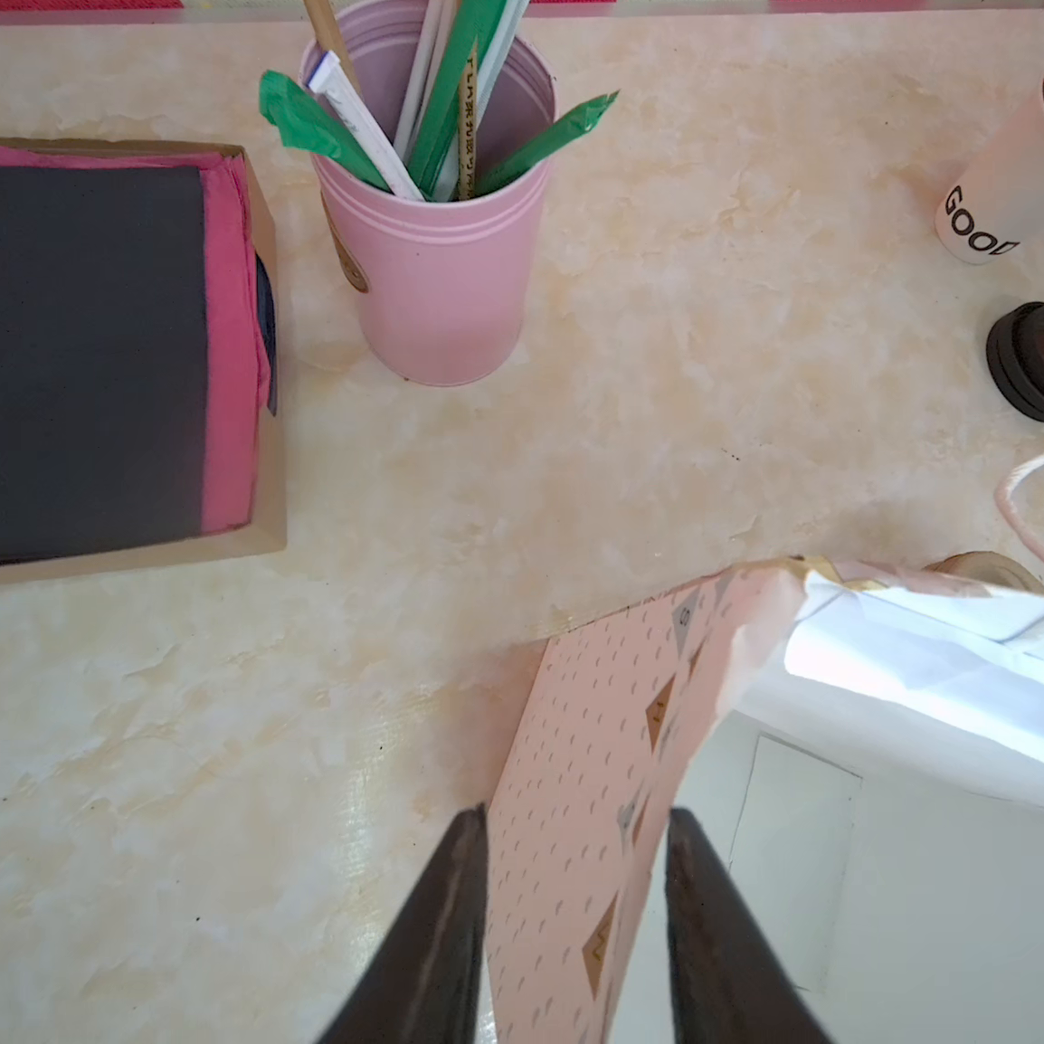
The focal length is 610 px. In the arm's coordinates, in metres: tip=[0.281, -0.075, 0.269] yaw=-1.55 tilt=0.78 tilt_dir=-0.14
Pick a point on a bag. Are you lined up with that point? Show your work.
Bag: at (1035, 709)
Where the gripper would land if lowered vertically: (494, 732)
Error right in the picture ≈ 0.114 m
Error up in the picture ≈ 0.016 m
Picture right, in the arm's axes = (cos(yaw), sin(yaw)) = (cos(-1.55), sin(-1.55)) = (0.021, -1.000)
Picture up, in the arm's axes = (-sin(yaw), cos(yaw)) = (1.000, 0.021)
Move = error right · picture right + error up · picture up = 0.114 · (0.021, -1.000) + 0.016 · (1.000, 0.021) = (0.018, -0.114) m
New position = tip + move = (0.281, -0.075) + (0.018, -0.114) = (0.299, -0.189) m
Distance to move = √(0.018² + (-0.114)²) = 0.115 m
Lined up (within 0.02 m)? 0.115 ≥ 0.02, so no
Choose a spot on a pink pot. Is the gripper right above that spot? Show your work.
Pink pot: at (434, 270)
Where the gripper would land if lowered vertically: (494, 732)
Error right in the picture ≈ -0.038 m
Error up in the picture ≈ 0.193 m
Picture right, in the arm's axes = (cos(yaw), sin(yaw)) = (cos(-1.55), sin(-1.55)) = (0.021, -1.000)
Picture up, in the arm's axes = (-sin(yaw), cos(yaw)) = (1.000, 0.021)
Move = error right · picture right + error up · picture up = -0.038 · (0.021, -1.000) + 0.193 · (1.000, 0.021) = (0.192, 0.042) m
New position = tip + move = (0.281, -0.075) + (0.192, 0.042) = (0.473, -0.033) m
Distance to move = √(0.192² + 0.042²) = 0.197 m
Lined up (within 0.02 m)? 0.197 ≥ 0.02, so no
